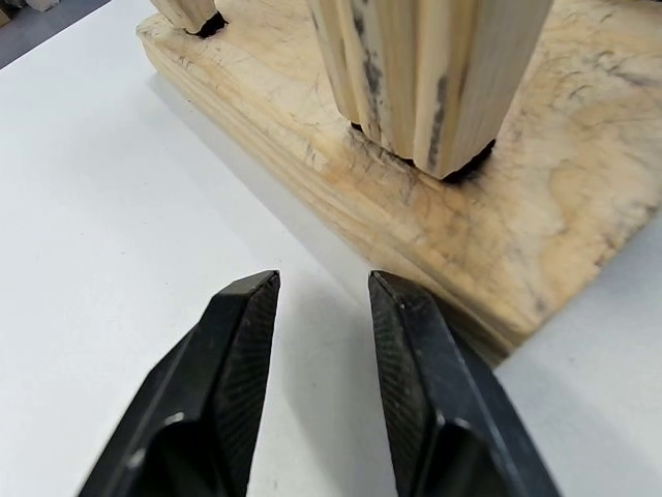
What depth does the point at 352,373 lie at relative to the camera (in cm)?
9.9

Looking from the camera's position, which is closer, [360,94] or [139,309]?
[360,94]

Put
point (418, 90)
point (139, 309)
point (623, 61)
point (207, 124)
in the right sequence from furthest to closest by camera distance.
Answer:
point (207, 124)
point (139, 309)
point (623, 61)
point (418, 90)

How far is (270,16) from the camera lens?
6.19 inches

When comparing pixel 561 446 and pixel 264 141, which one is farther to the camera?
pixel 264 141

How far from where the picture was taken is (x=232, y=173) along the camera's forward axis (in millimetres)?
155

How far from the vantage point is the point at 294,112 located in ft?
0.38

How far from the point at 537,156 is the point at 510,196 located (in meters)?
0.01

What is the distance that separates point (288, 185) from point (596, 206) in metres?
0.11

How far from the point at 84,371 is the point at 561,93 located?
18.1 centimetres

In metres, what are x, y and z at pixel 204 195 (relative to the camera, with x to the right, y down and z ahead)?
(-0.060, -0.033, 0.150)

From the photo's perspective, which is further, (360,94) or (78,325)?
(78,325)

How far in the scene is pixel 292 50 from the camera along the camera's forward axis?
134 mm

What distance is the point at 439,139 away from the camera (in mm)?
70

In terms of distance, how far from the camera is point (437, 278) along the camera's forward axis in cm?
7.5

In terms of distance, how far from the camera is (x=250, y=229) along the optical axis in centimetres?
13.6

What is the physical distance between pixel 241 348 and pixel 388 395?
3.4cm

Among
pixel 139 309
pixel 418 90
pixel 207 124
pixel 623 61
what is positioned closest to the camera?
pixel 418 90

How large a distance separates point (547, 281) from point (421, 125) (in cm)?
4.3

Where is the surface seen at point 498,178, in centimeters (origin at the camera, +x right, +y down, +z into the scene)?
(4.3, -2.2, 8.0)

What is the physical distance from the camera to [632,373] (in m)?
0.09

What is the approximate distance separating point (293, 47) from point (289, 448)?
15.5cm

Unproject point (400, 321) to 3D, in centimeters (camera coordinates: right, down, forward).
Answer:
(1.4, 1.2, 6.4)
